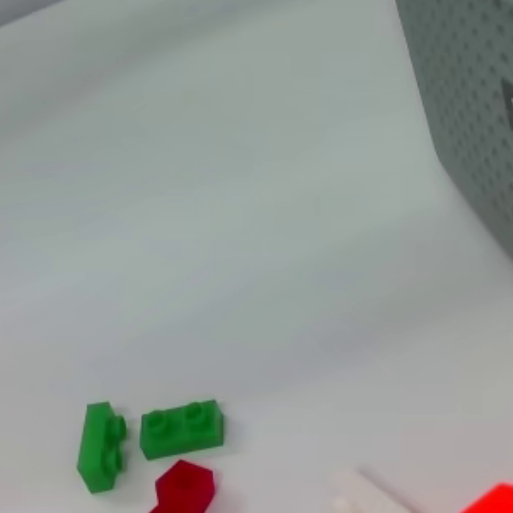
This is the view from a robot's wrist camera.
**Question:** Say right or left: which way should the small green block at pixel x=176, y=432 move to be centred horizontally in this photo?
**Answer:** right

**Question:** Hey, can you tell me if the small green block at pixel x=176, y=432 is wider than 3.3 cm? (yes/no)
**Answer:** no

